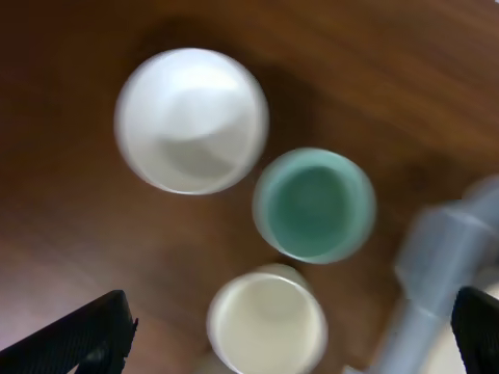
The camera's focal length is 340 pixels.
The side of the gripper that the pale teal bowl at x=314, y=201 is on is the right.
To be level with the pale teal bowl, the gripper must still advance 8in.
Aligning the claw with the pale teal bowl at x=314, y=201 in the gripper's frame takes 1in right and 3in down.
